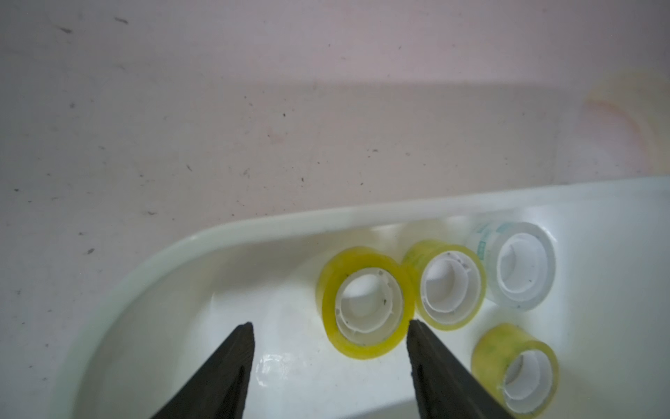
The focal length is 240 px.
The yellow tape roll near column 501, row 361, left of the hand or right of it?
right
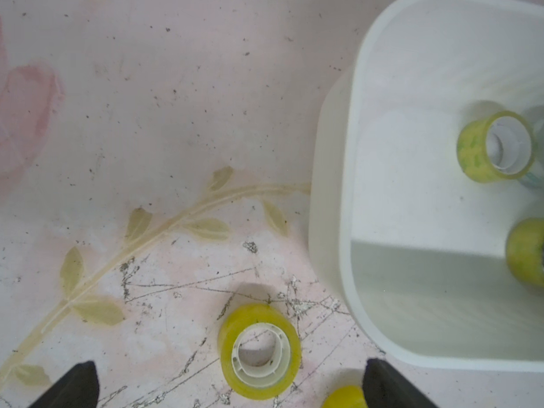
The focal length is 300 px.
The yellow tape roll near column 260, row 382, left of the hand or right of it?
right
